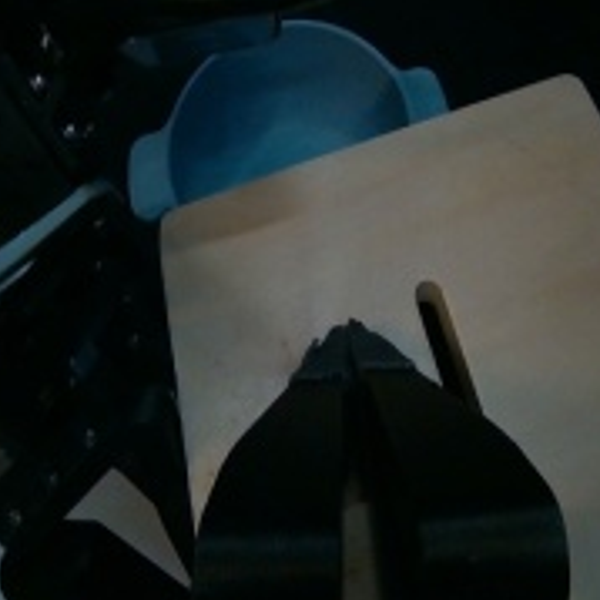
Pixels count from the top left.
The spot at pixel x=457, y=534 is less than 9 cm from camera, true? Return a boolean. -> true
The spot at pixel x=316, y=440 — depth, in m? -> 0.092 m, roughly.
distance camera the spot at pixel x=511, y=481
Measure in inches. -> 3.0 in from the camera.
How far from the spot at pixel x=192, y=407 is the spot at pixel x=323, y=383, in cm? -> Close to 4.1 cm.
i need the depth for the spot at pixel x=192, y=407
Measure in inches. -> Close to 5.4 in.
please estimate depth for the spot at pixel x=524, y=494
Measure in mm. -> About 73 mm.
